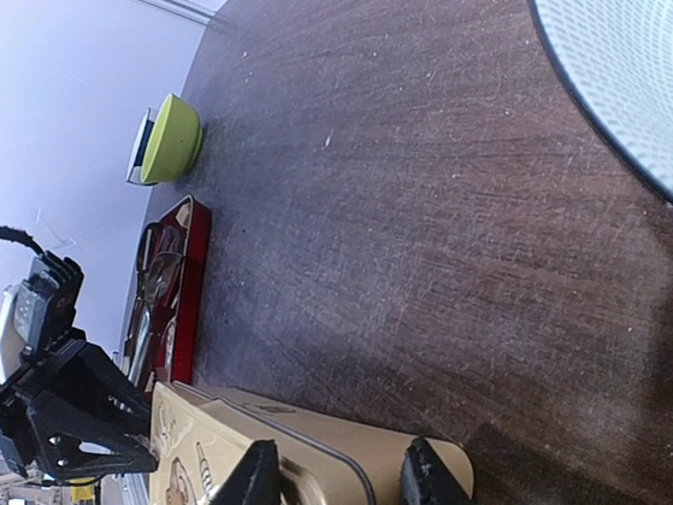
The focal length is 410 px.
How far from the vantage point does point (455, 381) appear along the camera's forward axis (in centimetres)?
12.3

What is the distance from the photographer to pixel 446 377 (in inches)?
4.95

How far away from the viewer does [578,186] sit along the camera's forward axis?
0.101 metres

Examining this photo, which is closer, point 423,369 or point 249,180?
point 423,369

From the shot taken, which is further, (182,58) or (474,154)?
(182,58)

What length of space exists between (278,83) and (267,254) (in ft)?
0.461

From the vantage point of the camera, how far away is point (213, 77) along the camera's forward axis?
0.491 metres

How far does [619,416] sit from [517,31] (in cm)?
12.9

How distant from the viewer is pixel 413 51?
0.171 metres

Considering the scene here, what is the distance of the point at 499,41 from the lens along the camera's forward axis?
13.1 centimetres

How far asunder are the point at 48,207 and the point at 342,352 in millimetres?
734

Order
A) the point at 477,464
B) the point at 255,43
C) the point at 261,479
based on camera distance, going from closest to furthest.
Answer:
the point at 261,479 < the point at 477,464 < the point at 255,43

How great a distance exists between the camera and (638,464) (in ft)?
0.232

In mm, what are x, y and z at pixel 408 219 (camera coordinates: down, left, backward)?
(-12, -28, -155)

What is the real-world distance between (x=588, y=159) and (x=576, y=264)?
0.030 meters

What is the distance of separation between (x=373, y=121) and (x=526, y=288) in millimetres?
111

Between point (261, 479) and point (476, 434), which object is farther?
point (476, 434)

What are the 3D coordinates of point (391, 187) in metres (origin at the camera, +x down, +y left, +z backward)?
(-0.027, -0.023, -0.166)

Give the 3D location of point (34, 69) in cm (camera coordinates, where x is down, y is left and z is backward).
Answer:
(-34.1, 57.3, -57.0)

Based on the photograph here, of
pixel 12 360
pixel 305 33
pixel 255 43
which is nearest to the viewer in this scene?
pixel 12 360

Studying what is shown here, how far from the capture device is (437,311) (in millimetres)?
135

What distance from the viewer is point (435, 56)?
0.158 metres

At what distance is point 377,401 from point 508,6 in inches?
6.33
